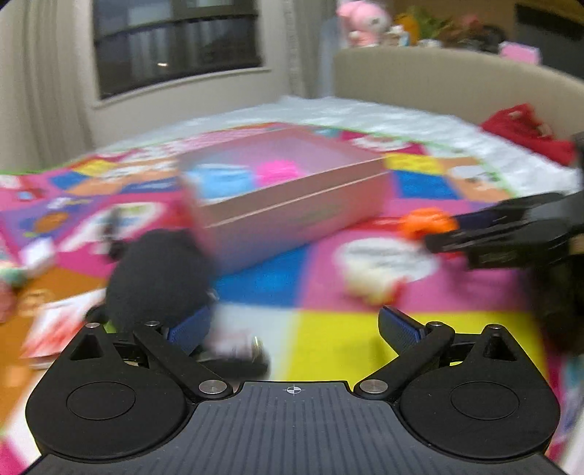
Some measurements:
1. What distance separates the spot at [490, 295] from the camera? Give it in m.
About 0.173 m.
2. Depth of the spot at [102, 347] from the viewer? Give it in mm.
Maybe 67 mm.
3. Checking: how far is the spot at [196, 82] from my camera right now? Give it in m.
Roughly 1.768 m.
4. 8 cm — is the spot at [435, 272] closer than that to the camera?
No.
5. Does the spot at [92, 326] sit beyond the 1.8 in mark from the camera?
Yes.
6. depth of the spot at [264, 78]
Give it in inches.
Maybe 80.1 in.
